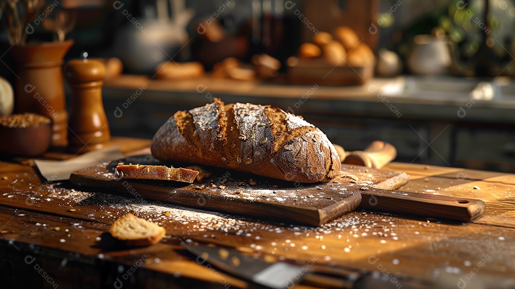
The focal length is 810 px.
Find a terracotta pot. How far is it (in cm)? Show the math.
Location: (43, 83)
Edge pixels: (34, 43), (55, 145)
Apparent span = sqrt((55 - 34)**2 + (145 - 43)**2) = 104 px
Actual span ~ 18.6 cm
Depth = focal length * actual span / apparent span = 810 * 18.6 / 104 = 144.9 cm
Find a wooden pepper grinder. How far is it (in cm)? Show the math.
Location: (86, 106)
Edge pixels: (85, 59), (88, 150)
Apparent span = sqrt((88 - 85)**2 + (150 - 59)**2) = 91 px
Actual span ~ 16.0 cm
Depth = focal length * actual span / apparent span = 810 * 16.0 / 91 = 142.4 cm
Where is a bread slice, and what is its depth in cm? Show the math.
Location: (156, 173)
Edge pixels: (116, 168), (197, 175)
Apparent span = sqrt((197 - 116)**2 + (175 - 168)**2) = 81 px
Actual span ~ 11.5 cm
Depth = focal length * actual span / apparent span = 810 * 11.5 / 81 = 115.0 cm
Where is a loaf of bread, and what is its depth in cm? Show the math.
Location: (248, 142)
Edge pixels: (159, 129), (337, 154)
Apparent span = sqrt((337 - 159)**2 + (154 - 129)**2) = 180 px
Actual span ~ 26.2 cm
Depth = focal length * actual span / apparent span = 810 * 26.2 / 180 = 117.9 cm
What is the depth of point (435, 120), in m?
1.746
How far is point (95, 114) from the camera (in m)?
1.429
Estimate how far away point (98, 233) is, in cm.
104.4
